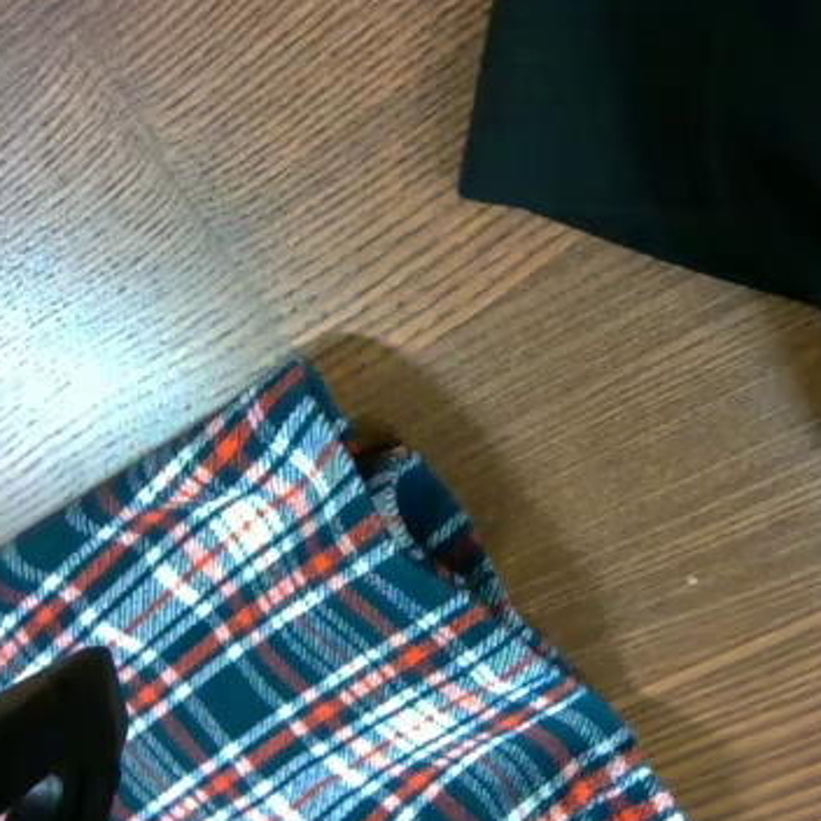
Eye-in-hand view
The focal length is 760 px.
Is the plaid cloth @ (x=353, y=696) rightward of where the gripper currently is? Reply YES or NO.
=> NO
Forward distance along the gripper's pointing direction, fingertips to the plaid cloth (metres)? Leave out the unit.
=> 0.08
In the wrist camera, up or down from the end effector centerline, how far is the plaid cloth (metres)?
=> 0.09 down
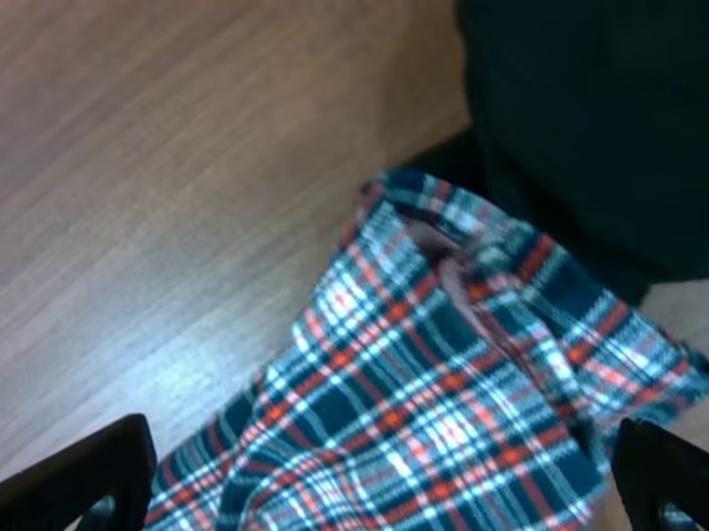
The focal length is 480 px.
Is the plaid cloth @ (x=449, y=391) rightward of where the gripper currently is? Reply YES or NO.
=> YES
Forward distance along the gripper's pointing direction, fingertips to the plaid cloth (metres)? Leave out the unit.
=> 0.08
